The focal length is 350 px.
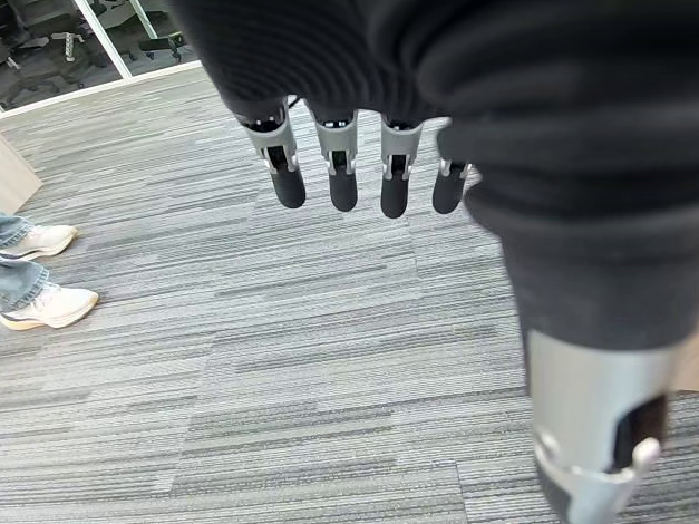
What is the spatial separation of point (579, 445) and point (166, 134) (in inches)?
54.63

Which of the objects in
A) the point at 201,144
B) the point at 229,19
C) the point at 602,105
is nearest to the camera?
the point at 602,105

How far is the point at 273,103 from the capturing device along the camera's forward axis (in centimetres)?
9.2

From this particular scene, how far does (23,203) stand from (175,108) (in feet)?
1.93

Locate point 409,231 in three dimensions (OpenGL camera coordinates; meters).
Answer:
(0.124, 0.062, -0.721)

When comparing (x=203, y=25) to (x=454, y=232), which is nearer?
(x=203, y=25)

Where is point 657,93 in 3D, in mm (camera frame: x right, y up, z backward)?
(38, 21, -44)

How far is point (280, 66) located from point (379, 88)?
21 mm

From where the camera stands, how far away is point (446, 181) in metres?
0.16

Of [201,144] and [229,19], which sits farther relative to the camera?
[201,144]

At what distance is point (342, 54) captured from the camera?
7.1cm

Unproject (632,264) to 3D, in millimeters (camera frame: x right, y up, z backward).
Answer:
(42, 0, -51)

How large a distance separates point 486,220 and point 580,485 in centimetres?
5.9

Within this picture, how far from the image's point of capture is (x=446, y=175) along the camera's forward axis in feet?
0.52

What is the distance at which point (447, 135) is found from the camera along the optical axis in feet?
0.22

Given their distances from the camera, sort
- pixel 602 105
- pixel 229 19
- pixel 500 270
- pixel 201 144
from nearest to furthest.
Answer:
pixel 602 105 < pixel 229 19 < pixel 500 270 < pixel 201 144

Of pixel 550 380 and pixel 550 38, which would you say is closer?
pixel 550 38

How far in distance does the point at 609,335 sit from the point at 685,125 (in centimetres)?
3.2

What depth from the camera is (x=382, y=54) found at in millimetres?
64

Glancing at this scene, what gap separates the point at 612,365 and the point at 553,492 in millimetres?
38

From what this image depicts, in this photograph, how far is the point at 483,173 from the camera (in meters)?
0.06

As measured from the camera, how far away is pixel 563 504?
2.93 inches

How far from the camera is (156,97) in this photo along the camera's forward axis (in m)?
1.46
